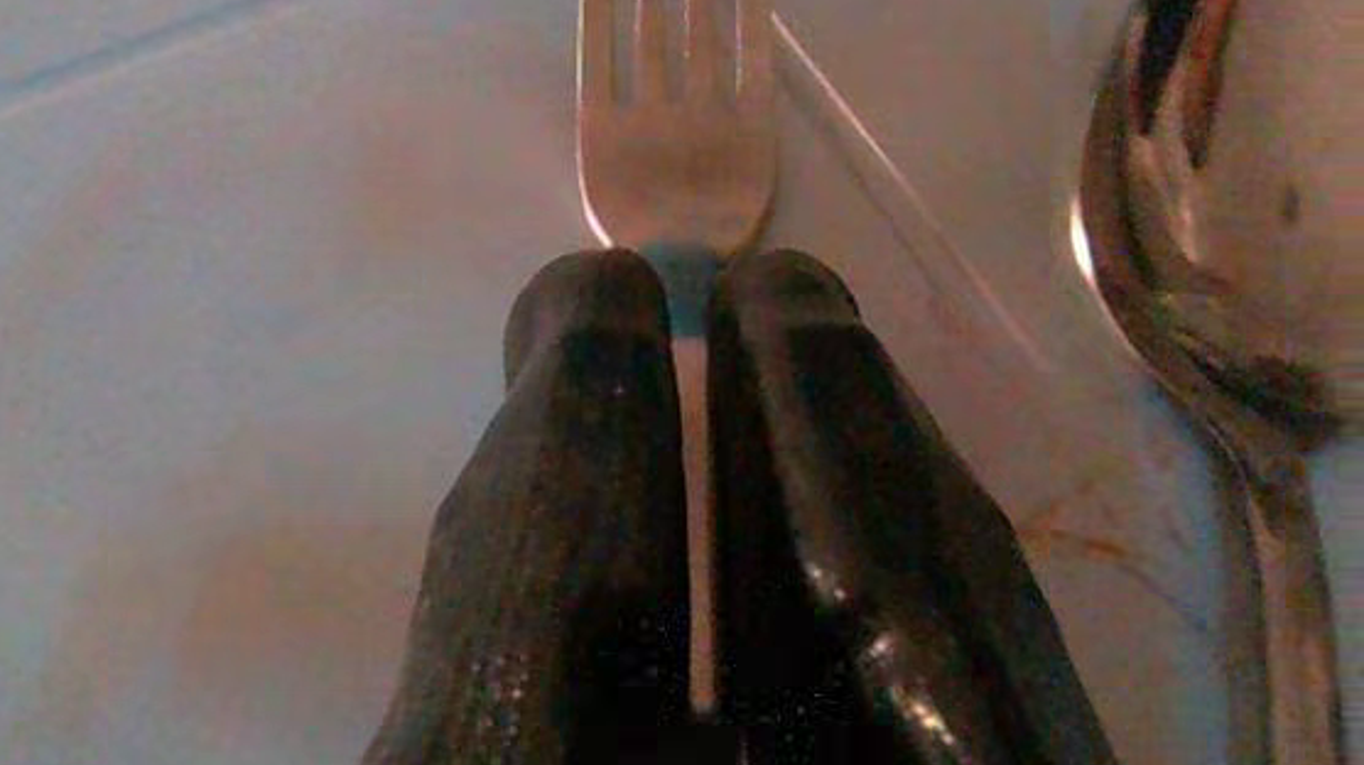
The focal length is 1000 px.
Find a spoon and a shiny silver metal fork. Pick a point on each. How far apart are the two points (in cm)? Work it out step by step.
Spoon: pixel (1279, 305), depth ≈ 10.3 cm
Shiny silver metal fork: pixel (680, 150), depth ≈ 11.9 cm
Offset in the image plane ≈ 6.3 cm
Depth offset = 11.9 - 10.3 = 1.6 cm
Straight-line distance = sqrt(offset in the image plane^2 + depth offset^2) = sqrt(6.3^2 + 1.6^2) = 6.5 cm
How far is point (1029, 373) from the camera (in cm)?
10.5
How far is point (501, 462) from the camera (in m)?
0.07
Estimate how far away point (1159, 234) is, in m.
0.11
